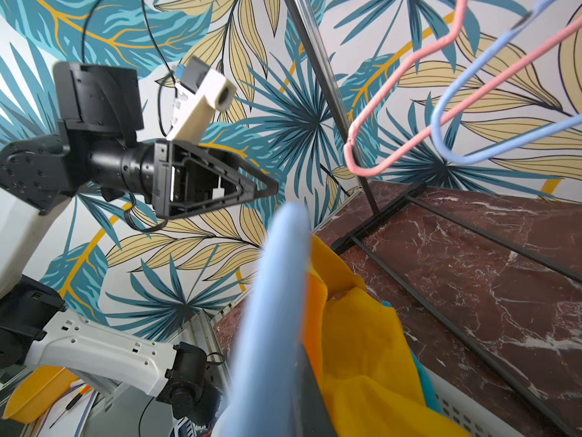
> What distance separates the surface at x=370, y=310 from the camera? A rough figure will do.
Approximately 35 centimeters.
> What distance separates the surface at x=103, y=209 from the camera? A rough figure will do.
Approximately 59 centimeters.
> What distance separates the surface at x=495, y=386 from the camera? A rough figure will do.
Approximately 35 centimeters.
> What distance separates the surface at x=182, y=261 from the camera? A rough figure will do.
Approximately 71 centimeters.
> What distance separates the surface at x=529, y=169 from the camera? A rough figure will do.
Approximately 54 centimeters.
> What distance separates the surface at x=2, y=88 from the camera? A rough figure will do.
Approximately 47 centimeters.
